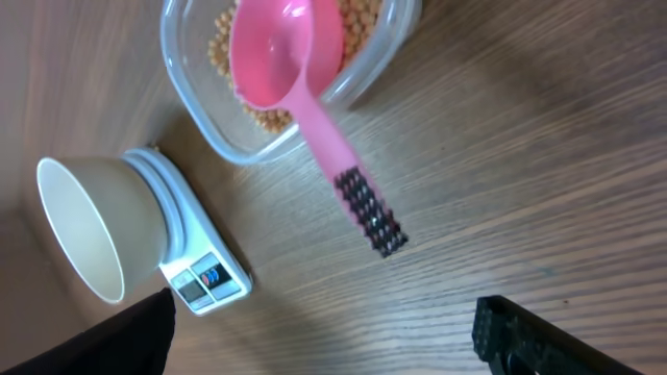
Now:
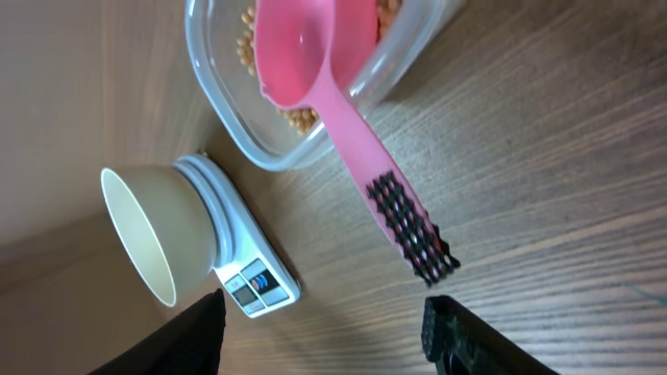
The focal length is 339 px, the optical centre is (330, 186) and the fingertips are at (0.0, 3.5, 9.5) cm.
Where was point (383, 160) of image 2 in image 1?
[350, 157]
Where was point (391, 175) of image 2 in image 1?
[356, 169]
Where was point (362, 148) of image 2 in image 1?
[332, 146]
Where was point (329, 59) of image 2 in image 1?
[306, 69]
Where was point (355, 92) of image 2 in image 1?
[327, 99]
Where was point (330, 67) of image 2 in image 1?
[306, 76]
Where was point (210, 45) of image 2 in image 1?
[183, 44]
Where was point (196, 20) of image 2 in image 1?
[171, 19]
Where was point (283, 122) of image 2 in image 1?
[250, 121]
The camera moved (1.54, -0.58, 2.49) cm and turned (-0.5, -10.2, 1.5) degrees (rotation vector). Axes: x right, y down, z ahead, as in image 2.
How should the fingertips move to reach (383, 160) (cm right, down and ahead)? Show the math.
Match in image 1: (350, 157)
Lens distortion: small
Without the rotation = (350, 157) rotated by (0.5, 10.2, -1.5) degrees = (411, 152)
Disparity in x = 411 - 383 = 28 px
Pixels from centre = 411 - 330 = 81 px
Depth = (focal length * move right - pixels from centre * move ahead) / disparity = (339 * 1.54 - 81 * 2.49) / 28 = (522.06 - 201.69) / 28 = 320.37 / 28 = 11.4 cm
Right of the camera = (x - centre x) * depth / focal length = (383 - 330) * 11.4 / 339 = 1.8 cm
Down from the camera = (y - centre y) * depth / focal length = (160 - 186) * 11.4 / 339 = -0.9 cm
Offset = (right, down, depth) - fingertips = (1.8, -0.9, 11.4) - (0.0, 3.5, 9.5) = (1.8, -4.4, 1.9) cm
Is that point where the fingertips would close? no
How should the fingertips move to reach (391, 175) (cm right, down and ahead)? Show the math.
Match in image 1: (356, 169)
Lens distortion: small
Without the rotation = (356, 169) rotated by (0.5, 10.2, -1.5) degrees = (418, 164)
Disparity in x = 418 - 391 = 27 px
Pixels from centre = 418 - 330 = 88 px
Depth = (focal length * move right - pixels from centre * move ahead) / disparity = (339 * 1.54 - 88 * 2.49) / 27 = (522.06 - 219.12) / 27 = 302.94 / 27 = 11.2 cm
Right of the camera = (x - centre x) * depth / focal length = (391 - 330) * 11.2 / 339 = 2.0 cm
Down from the camera = (y - centre y) * depth / focal length = (175 - 186) * 11.2 / 339 = -0.4 cm
Offset = (right, down, depth) - fingertips = (2.0, -0.4, 11.2) - (0.0, 3.5, 9.5) = (2.0, -3.9, 1.7) cm
Is that point where the fingertips would close? no
